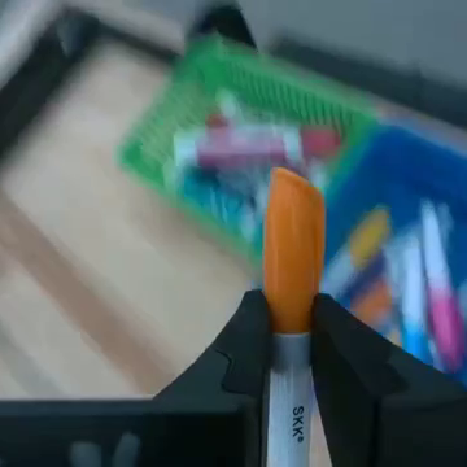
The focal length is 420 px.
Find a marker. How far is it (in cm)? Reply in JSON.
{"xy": [446, 318], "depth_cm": 22.7}
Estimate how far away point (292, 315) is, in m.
0.10
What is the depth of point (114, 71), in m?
0.42
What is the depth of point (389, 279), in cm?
25.4
